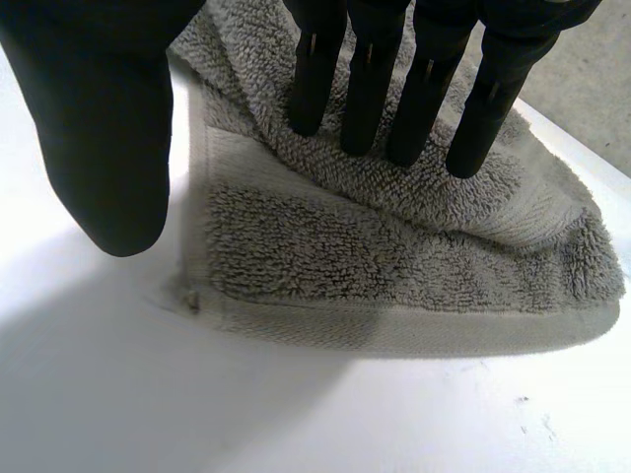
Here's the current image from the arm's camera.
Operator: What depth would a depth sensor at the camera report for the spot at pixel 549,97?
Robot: about 58.4 cm
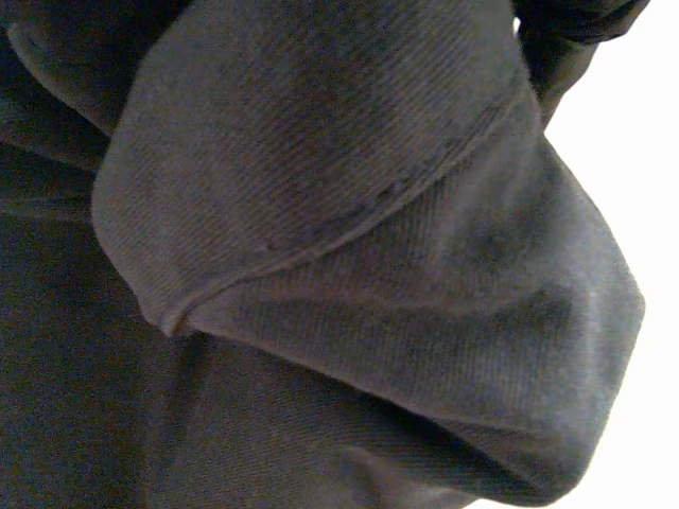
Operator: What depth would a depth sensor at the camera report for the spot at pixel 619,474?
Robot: about 48.9 cm
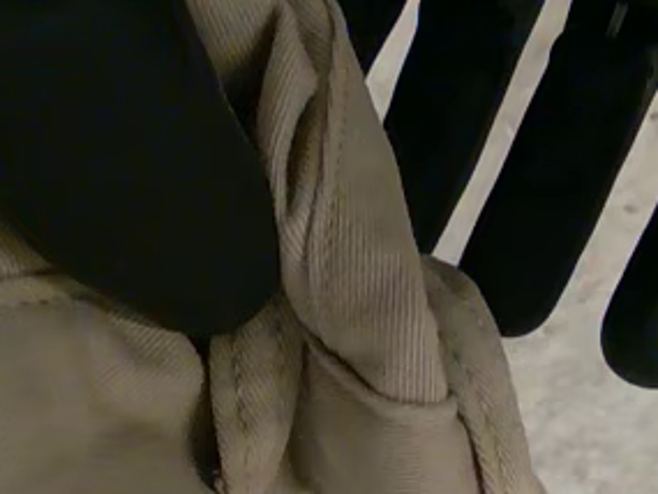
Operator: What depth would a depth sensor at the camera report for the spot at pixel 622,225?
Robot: about 56.7 cm
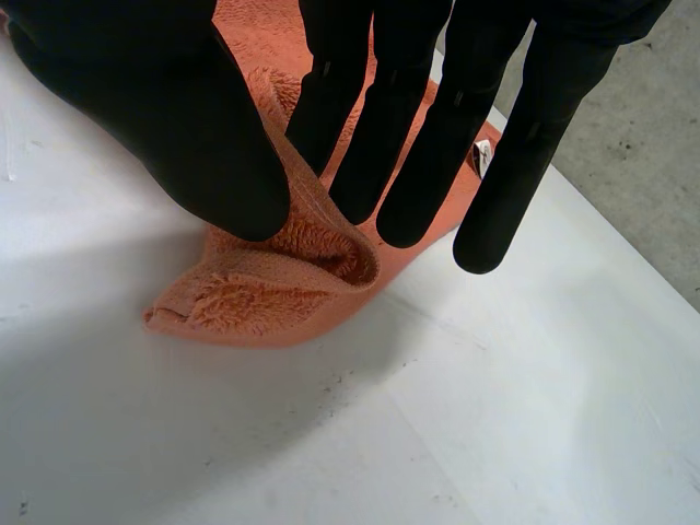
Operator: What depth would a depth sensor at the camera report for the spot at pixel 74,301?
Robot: about 11.5 cm
